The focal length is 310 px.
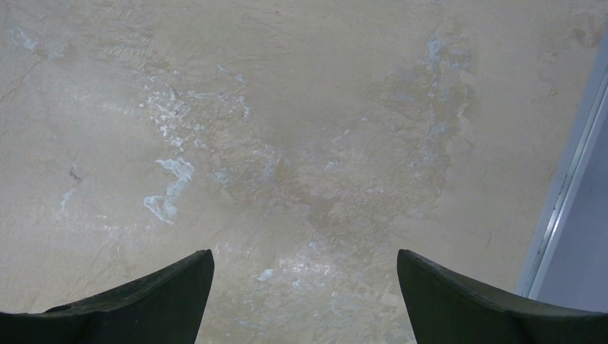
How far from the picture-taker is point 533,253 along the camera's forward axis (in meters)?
0.315

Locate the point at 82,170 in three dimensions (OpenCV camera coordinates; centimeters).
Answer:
(-19.8, -0.5, 26.9)

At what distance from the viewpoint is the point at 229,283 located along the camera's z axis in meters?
0.291

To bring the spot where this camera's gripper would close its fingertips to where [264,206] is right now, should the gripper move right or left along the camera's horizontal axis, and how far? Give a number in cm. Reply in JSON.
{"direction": "left", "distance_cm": 3.8}

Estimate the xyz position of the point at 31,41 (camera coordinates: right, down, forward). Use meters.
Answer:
(-0.228, -0.110, 0.253)

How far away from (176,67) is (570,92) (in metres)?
0.364

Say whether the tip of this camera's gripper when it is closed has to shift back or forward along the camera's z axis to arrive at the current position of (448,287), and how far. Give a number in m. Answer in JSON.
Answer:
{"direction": "back", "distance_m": 0.053}

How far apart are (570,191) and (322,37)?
29.6 centimetres

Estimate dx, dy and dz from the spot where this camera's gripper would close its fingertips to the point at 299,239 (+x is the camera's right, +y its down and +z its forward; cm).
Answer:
(-0.7, 2.3, 14.4)

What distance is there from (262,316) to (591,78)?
0.389 m

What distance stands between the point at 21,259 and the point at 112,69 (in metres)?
0.188

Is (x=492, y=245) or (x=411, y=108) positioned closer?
(x=411, y=108)

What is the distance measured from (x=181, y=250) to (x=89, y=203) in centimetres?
8.9

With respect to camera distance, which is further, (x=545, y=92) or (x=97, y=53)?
(x=545, y=92)

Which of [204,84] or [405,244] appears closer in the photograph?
[204,84]

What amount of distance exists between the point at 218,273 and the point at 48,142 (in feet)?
0.606

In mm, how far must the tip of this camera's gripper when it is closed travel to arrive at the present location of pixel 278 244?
149

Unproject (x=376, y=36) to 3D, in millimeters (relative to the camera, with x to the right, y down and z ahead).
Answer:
(59, -123, 273)

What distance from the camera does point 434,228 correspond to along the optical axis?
11.76 inches

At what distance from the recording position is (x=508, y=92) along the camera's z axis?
28.8 cm

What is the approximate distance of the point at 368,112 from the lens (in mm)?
281

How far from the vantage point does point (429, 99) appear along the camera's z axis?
0.283 metres

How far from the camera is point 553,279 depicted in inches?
12.98

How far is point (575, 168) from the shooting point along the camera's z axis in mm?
312

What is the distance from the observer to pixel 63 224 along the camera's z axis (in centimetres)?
27.3
